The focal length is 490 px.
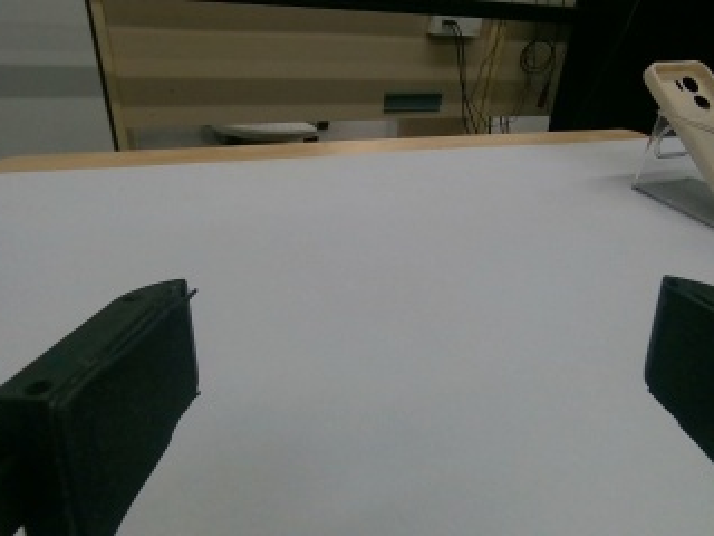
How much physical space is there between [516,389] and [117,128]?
139.0 centimetres

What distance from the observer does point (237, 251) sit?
0.308 m

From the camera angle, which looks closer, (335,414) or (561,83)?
(335,414)

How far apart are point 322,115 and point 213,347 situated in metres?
1.397

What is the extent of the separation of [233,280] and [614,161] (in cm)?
43.8

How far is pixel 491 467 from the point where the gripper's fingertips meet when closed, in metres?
0.111

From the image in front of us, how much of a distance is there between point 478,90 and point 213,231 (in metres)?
1.544

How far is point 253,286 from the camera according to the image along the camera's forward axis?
0.910 ft

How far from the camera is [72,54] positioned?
119.8 centimetres

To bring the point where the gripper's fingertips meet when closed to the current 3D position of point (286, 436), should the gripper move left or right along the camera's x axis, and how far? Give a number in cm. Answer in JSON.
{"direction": "left", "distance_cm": 4.0}

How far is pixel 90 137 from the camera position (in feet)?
4.284

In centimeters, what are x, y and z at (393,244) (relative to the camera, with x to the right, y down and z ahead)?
(2.5, -1.6, 32.9)

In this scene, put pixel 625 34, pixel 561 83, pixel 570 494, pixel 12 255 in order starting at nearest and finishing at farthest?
pixel 570 494 → pixel 12 255 → pixel 625 34 → pixel 561 83

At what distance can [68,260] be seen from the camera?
0.284 metres

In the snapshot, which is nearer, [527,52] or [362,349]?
[362,349]

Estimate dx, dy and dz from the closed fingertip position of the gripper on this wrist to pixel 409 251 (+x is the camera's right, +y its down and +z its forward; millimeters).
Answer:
(23, -19, 211)

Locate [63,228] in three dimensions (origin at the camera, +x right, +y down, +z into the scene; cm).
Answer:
(-18.8, -2.5, 31.3)

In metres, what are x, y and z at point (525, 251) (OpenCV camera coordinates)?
(0.118, -0.012, 0.337)

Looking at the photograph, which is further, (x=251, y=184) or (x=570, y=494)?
(x=251, y=184)

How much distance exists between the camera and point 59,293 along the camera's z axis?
0.258 m

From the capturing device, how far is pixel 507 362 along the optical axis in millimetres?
239

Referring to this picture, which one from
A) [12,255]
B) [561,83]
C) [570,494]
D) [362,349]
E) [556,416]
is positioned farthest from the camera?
[561,83]

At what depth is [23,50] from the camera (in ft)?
3.791

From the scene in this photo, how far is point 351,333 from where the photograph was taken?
0.817 feet

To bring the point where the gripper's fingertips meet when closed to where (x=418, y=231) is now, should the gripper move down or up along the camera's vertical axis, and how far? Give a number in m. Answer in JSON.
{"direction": "up", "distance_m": 0.034}

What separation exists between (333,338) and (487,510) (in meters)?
0.107

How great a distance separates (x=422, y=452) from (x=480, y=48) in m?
1.642
